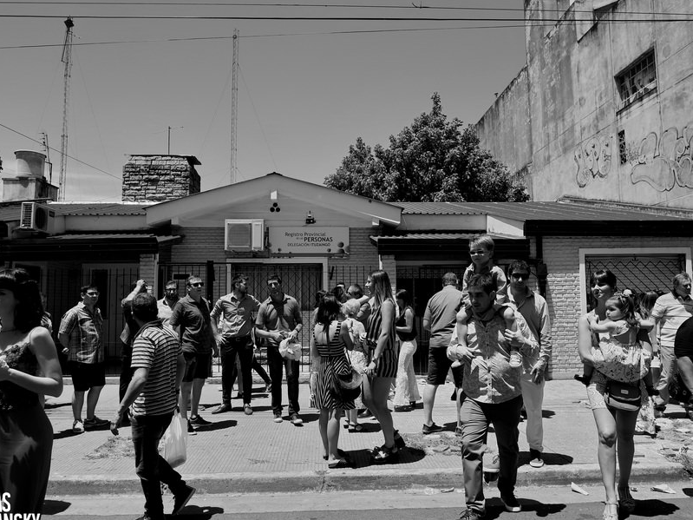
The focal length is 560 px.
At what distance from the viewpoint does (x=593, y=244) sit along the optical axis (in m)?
11.1

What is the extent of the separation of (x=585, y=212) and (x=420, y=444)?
1017cm

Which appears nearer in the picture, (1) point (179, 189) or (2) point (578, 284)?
(2) point (578, 284)

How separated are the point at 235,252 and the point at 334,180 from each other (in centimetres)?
1396

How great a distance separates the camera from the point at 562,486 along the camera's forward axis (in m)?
5.00

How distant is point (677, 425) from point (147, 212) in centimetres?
1014

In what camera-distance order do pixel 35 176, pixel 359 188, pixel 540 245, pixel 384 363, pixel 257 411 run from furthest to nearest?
pixel 359 188 > pixel 35 176 > pixel 540 245 > pixel 257 411 > pixel 384 363

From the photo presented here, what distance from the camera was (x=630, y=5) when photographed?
1592 centimetres

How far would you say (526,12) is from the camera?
75.2ft

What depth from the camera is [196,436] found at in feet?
21.5

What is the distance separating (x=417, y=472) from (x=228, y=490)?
1.71 metres

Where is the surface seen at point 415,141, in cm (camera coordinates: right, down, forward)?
(270, -459, 2172)

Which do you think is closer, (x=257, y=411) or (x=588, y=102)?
(x=257, y=411)

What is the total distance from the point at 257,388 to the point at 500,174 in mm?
15967

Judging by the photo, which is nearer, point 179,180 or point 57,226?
point 57,226

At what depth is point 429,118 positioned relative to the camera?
22056mm

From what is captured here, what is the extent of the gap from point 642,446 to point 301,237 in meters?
7.93

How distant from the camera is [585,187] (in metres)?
18.3

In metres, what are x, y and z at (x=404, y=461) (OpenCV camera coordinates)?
(0.57, 1.97, 5.44)

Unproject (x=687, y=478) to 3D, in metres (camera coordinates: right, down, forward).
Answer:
(3.11, 1.99, 5.10)

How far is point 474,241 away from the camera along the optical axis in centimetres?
511

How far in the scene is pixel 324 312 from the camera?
5.50m

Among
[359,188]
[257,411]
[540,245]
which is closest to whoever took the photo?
[257,411]
